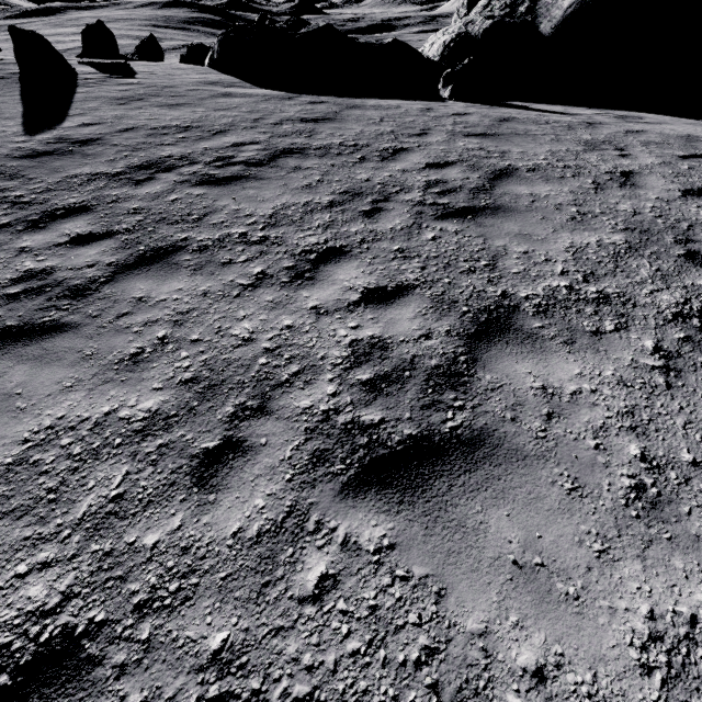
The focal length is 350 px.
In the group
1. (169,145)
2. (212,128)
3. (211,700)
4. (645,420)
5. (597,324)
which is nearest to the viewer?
(211,700)

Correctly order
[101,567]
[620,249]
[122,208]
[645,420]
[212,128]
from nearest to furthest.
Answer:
[101,567] → [645,420] → [620,249] → [122,208] → [212,128]

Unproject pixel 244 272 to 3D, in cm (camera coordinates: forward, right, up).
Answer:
(417, -127, 93)

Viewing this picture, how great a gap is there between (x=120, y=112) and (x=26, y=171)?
12.8 ft

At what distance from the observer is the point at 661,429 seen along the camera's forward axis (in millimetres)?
2656

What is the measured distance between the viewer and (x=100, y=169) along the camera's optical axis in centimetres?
650

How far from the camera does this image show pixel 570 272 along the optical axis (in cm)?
412

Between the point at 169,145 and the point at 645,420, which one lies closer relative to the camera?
the point at 645,420

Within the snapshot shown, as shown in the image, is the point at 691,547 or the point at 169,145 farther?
the point at 169,145

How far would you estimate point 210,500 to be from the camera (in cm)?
234

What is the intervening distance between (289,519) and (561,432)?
2.07 metres

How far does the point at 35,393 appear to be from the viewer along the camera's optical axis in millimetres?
2969

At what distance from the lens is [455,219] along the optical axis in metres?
5.04

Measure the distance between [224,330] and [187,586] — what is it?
7.08 ft

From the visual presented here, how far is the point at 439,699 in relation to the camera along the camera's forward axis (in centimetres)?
167

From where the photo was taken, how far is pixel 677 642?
1.80 m

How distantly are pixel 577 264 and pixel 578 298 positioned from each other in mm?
737

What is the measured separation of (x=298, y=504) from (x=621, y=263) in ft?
15.0

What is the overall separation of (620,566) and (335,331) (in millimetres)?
2650

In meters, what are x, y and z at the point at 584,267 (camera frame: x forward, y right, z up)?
(4.20, 2.79, 1.00)

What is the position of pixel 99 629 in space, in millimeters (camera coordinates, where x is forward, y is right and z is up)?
(1875, -1345, -1485)

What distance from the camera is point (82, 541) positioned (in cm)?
218

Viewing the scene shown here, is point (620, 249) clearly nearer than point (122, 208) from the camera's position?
Yes
